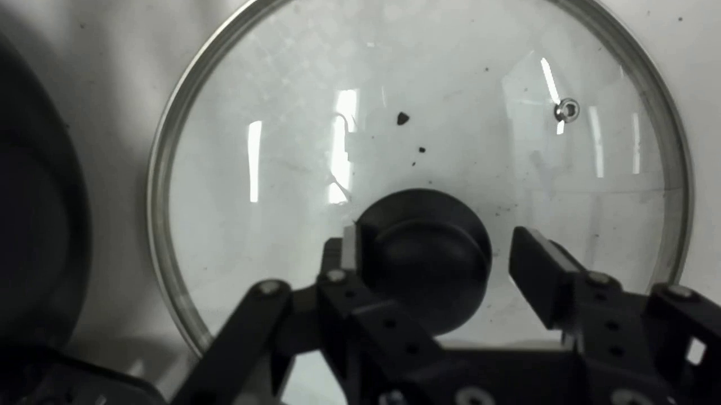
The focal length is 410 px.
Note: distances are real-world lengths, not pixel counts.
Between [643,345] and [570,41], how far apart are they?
12.6cm

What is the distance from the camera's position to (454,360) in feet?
0.272

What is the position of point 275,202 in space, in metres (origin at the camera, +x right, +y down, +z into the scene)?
(-0.042, -0.001, 0.201)

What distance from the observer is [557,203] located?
0.617 feet

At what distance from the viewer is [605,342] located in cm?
9.0

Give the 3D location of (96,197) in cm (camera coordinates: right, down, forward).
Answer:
(-13.2, -0.3, 20.6)

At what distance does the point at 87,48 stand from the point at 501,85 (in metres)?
0.184

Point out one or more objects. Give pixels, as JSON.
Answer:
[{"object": "clear lid", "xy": [450, 112]}]

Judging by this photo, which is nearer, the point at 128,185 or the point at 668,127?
the point at 668,127

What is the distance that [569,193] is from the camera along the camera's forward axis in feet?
0.610

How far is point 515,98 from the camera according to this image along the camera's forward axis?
17.6 cm

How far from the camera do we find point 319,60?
0.181 m

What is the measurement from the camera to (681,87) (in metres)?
0.166

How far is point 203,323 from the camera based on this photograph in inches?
8.60

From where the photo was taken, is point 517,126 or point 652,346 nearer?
point 652,346

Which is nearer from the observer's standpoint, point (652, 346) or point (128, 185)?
point (652, 346)

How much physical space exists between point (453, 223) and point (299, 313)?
0.257 feet

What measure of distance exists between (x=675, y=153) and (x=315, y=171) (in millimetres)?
157
